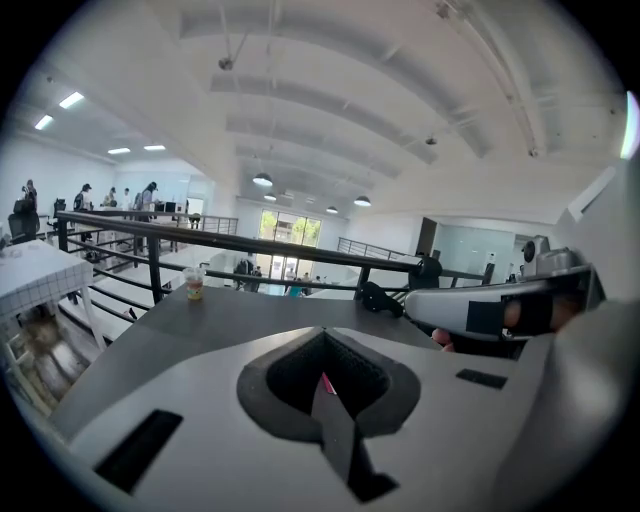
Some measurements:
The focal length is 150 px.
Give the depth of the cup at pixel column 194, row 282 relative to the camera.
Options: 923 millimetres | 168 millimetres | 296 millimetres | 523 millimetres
523 millimetres
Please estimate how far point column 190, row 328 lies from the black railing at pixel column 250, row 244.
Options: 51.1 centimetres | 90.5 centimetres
51.1 centimetres
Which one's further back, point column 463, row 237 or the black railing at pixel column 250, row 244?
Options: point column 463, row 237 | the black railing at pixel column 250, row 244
point column 463, row 237
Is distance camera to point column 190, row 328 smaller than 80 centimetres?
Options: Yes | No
Yes
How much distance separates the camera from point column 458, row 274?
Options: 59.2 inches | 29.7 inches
59.2 inches
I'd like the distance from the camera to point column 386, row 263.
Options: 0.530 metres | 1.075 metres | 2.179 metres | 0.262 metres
1.075 metres
